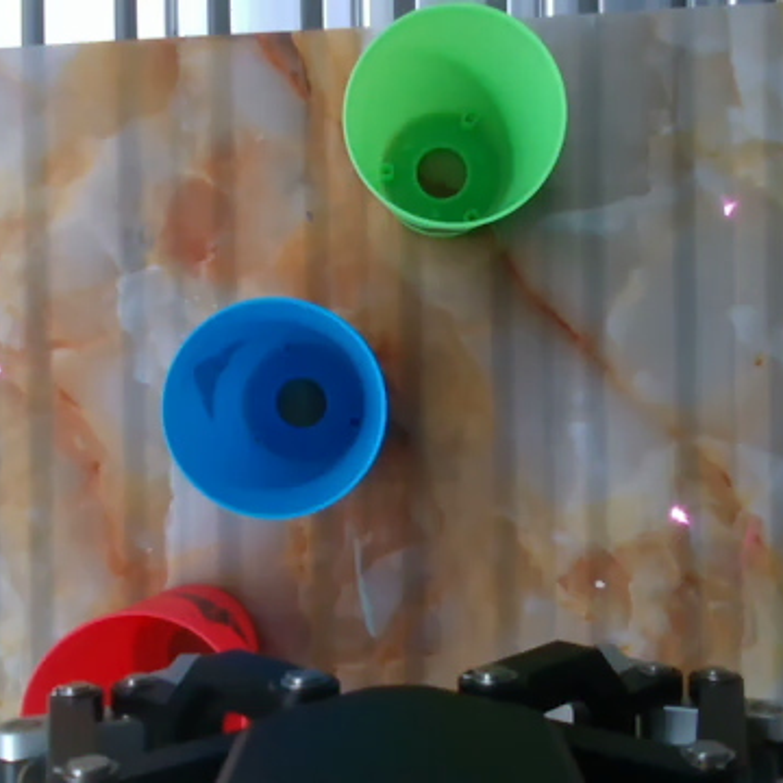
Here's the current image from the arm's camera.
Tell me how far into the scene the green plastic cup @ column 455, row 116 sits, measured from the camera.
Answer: The green plastic cup @ column 455, row 116 lies at roughly 41.3 centimetres from the camera.
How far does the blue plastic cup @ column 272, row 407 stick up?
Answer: As it sits, the blue plastic cup @ column 272, row 407 is 8.3 centimetres tall.
